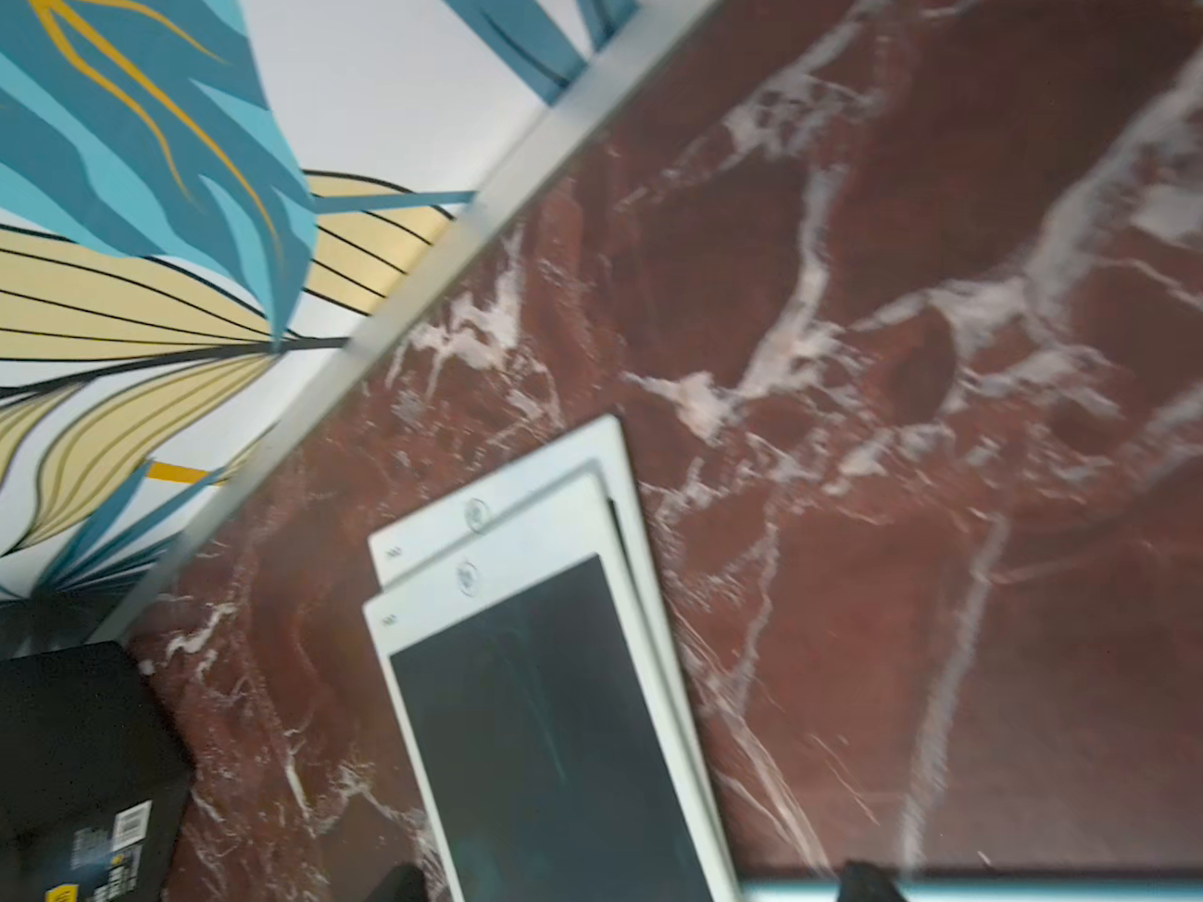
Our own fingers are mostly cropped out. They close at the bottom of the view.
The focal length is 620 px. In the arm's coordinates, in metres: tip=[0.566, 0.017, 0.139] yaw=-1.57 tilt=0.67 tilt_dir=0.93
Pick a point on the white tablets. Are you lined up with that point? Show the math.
White tablets: at (570, 760)
Where the gripper would land, going straight down: (837, 683)
Offset right in the picture ≈ -0.103 m
Offset up in the picture ≈ -0.047 m
Picture right, in the arm's axes = (cos(yaw), sin(yaw)) = (cos(-1.57), sin(-1.57)) = (0.001, -1.000)
Picture up, in the arm's axes = (-sin(yaw), cos(yaw)) = (1.000, 0.001)
Move = offset right × picture right + offset up × picture up = -0.103 × (0.001, -1.000) + (-0.047) × (1.000, 0.001) = (-0.047, 0.103) m
Goal = tip + move = (0.566, 0.017) + (-0.047, 0.103) = (0.519, 0.120) m
Length of the move = √((-0.047)² + 0.103²) = 0.113 m
Lined up (within 0.02 m)? 0.113 ≥ 0.02, so no
